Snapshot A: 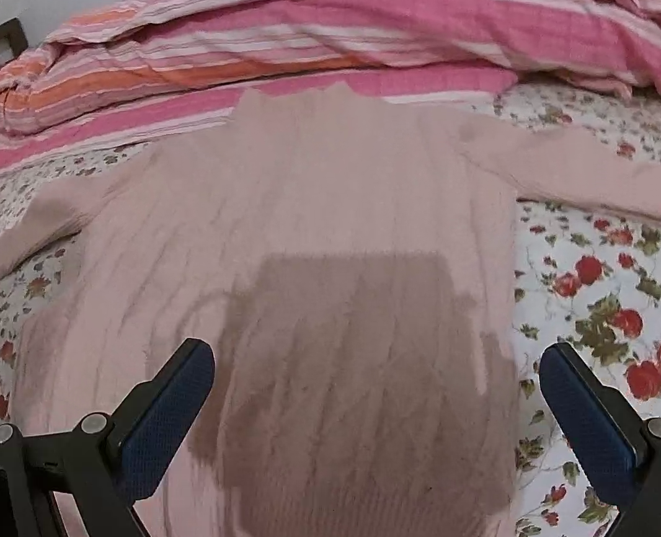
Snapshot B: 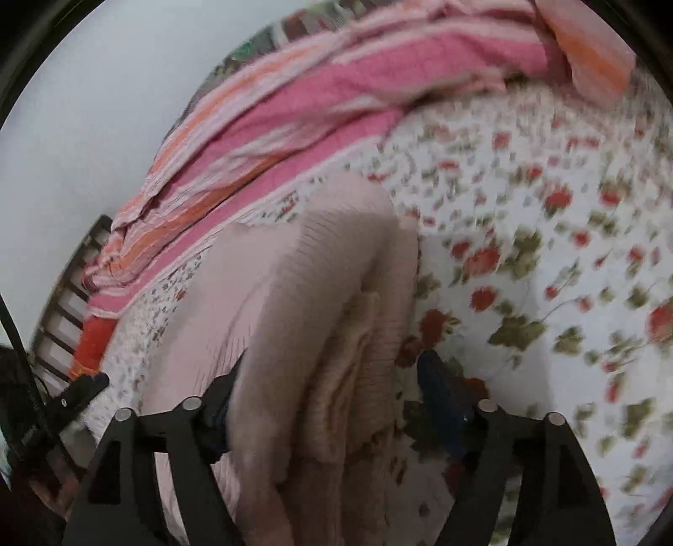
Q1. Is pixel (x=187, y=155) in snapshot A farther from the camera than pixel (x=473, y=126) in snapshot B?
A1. yes

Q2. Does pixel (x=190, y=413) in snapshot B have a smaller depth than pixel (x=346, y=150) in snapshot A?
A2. yes

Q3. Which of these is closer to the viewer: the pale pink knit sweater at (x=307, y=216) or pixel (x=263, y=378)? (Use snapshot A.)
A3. pixel (x=263, y=378)

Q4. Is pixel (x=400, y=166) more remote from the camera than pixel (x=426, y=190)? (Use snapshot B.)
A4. yes

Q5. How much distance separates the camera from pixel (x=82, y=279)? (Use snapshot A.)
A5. 10.8 inches

